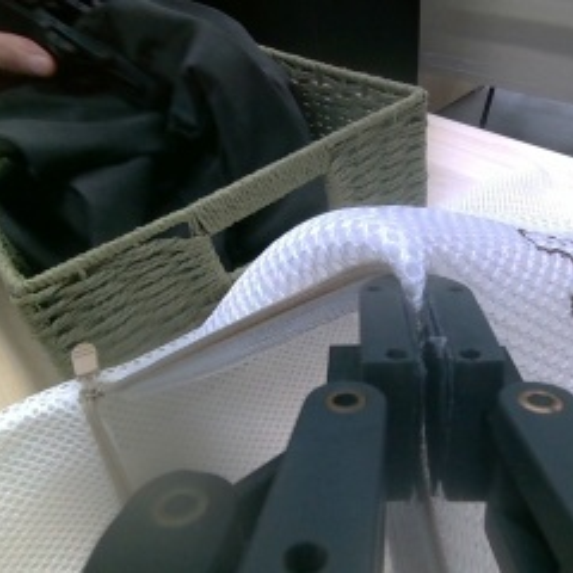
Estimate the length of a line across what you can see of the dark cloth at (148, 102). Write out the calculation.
True size ≈ 18.5 cm
Opposite edges: (4, 175), (258, 48)
Size in the image = √((258 − 4)² + (175 − 48)²) = 284 px
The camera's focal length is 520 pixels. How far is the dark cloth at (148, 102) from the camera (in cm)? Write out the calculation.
Depth = focal length × true size ÷ size in the image = 520 × 18.5 ÷ 284 = 33.9 cm
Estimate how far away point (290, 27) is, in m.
1.025
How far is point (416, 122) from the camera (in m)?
0.337
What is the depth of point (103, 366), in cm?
25.7
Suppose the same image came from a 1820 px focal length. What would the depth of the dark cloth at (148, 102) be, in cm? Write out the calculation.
Depth = focal length × true size ÷ size in the image = 1820 × 18.5 ÷ 284 = 118.6 cm
